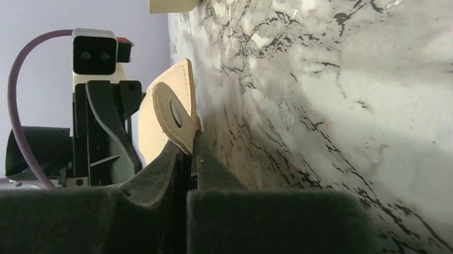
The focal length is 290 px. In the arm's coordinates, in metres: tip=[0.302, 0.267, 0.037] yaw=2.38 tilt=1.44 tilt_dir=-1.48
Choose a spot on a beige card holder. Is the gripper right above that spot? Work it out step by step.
Beige card holder: at (169, 121)
Spot straight below the gripper: (246, 132)
Offset right in the image ~ 0.024 m (measured parallel to the ground, though from here the point appears left of the landing spot)
Offset up in the image ~ 0.015 m
Image right, in the arm's axes = (cos(yaw), sin(yaw)) = (cos(2.38), sin(2.38)) = (-0.724, 0.690)
Image up, in the arm's axes = (-sin(yaw), cos(yaw)) = (-0.690, -0.724)
Move = offset right * image right + offset up * image up = 0.024 * (-0.724, 0.690) + 0.015 * (-0.690, -0.724) = (-0.028, 0.006) m
New position = tip + move = (0.302, 0.267) + (-0.028, 0.006) = (0.274, 0.273) m
Length of the move = sqrt((-0.028)**2 + 0.006**2) = 0.029 m
Lined up (within 0.02 m)? 0.029 >= 0.02, so no
